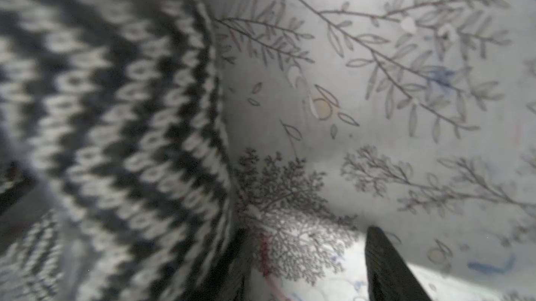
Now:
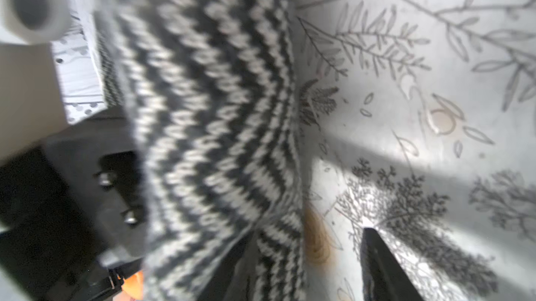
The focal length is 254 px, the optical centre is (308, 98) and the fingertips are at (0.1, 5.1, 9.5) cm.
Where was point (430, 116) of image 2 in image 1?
[312, 104]
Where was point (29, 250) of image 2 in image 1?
out of view
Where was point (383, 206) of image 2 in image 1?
[269, 190]
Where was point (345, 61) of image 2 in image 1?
[232, 49]
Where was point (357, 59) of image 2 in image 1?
[245, 48]
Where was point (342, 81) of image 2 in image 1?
[229, 69]
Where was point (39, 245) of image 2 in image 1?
out of view
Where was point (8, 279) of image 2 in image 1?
out of view
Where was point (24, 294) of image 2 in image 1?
out of view
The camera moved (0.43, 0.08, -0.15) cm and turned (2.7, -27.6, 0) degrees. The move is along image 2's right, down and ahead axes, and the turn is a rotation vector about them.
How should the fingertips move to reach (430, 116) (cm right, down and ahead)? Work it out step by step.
In image 1: (312, 104)
Lens distortion: small
With the camera's turn undone = (312, 104) rotated by (-2.7, 27.6, 0) degrees = (446, 118)
Disparity in x = 446 - 430 = 16 px
Pixels from centre = 446 - 308 = 138 px
Depth = (focal length * move right - pixels from centre * move ahead) / disparity = (254 * 0.43 - 138 * (-0.15)) / 16 = (109.22 - (-20.7)) / 16 = 129.92 / 16 = 8.1 cm
Right of the camera = (x - centre x) * depth / focal length = (430 - 308) * 8.1 / 254 = 3.9 cm
Down from the camera = (y - centre y) * depth / focal length = (116 - 98) * 8.1 / 254 = 0.6 cm
From the fingertips = (right, down, depth) - fingertips = (3.9, 0.6, 8.1) - (0.1, 5.1, 9.5) = (3.8, -4.5, -1.4) cm
Between the fingers? no
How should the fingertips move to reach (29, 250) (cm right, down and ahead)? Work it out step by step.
In image 1: out of view, so can't triangulate
Depth by eye ~ 10.2 cm
Right of the camera ~ -11.2 cm
Down from the camera ~ 5.8 cm
From the fingertips = (right, down, depth) - fingertips = (-11.2, 5.8, 10.2) - (0.1, 5.1, 9.5) = (-11.3, 0.7, 0.7) cm
Between the fingers? no
